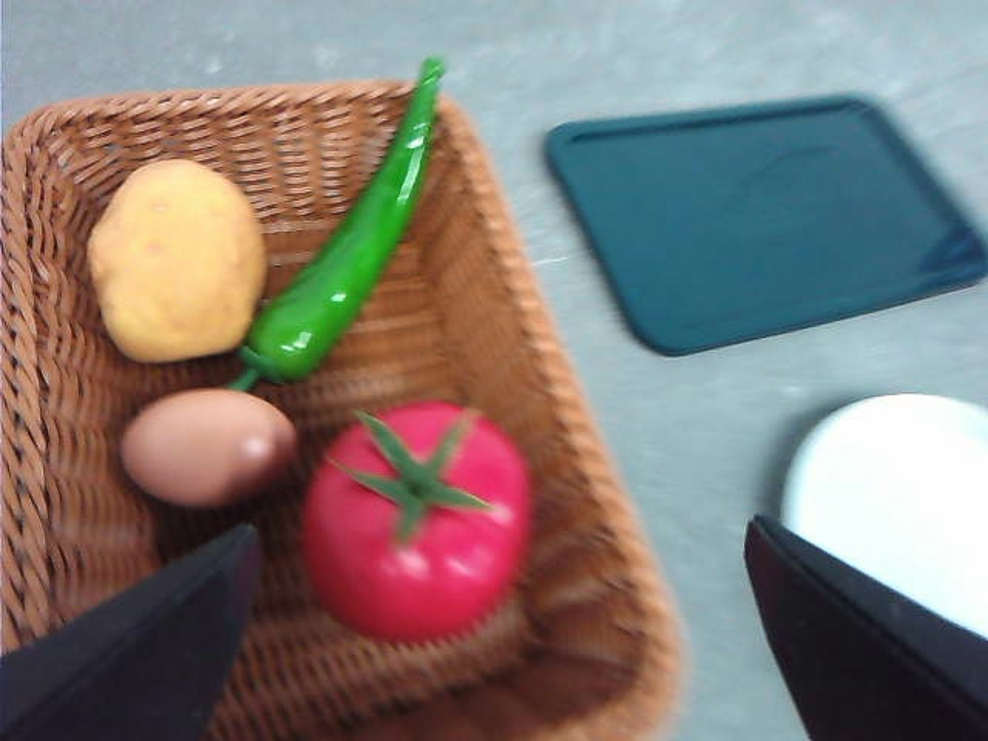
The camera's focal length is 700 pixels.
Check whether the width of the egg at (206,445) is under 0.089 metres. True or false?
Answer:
True
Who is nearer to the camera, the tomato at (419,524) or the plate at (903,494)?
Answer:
The tomato
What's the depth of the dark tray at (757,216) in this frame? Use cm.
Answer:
About 42.8 centimetres
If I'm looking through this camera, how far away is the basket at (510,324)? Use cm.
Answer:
About 29.5 centimetres
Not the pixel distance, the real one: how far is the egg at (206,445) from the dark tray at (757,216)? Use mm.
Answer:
About 337 millimetres
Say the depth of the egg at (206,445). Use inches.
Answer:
About 9.9 inches
